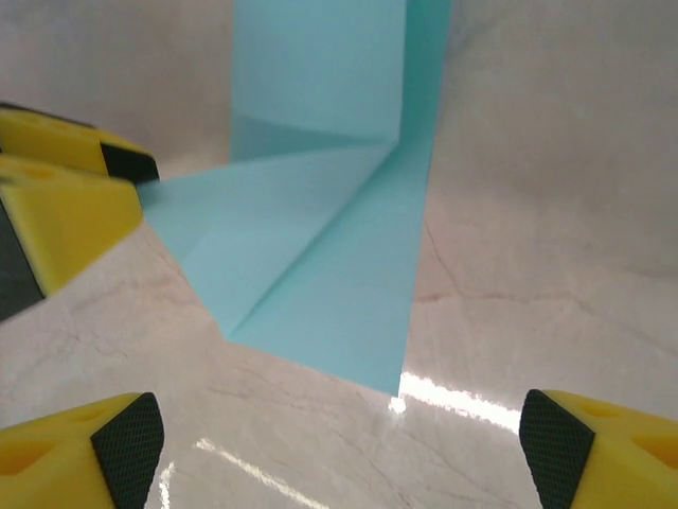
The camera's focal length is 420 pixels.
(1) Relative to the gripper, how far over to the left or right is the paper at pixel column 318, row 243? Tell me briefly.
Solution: Roughly 9 millimeters to the left.
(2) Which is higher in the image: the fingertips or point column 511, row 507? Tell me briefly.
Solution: The fingertips are higher in the image.
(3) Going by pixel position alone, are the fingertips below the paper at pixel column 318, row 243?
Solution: Yes.
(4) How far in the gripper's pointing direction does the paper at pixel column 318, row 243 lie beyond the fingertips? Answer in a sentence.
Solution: It's 97 millimeters.
